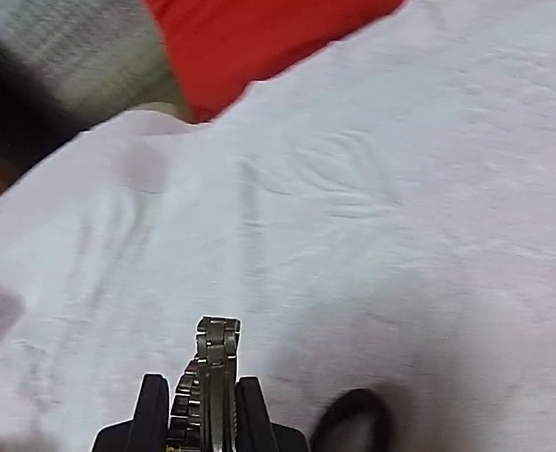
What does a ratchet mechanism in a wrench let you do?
Turn a fastener without repositioning the wrench
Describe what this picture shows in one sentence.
A gripper with dark fingers is at a metal-banded watch above a pale, wrinkled cloth, with a black loop nearby and something red at the top.
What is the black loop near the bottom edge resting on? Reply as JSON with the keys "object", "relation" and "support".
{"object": "black loop", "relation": "on", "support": "white cloth"}
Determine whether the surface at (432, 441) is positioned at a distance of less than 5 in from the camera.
No
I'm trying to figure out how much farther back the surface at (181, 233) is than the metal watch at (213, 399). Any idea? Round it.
13 in
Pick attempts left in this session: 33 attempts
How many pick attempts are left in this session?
33 attempts
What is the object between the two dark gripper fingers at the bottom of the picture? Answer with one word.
Watch
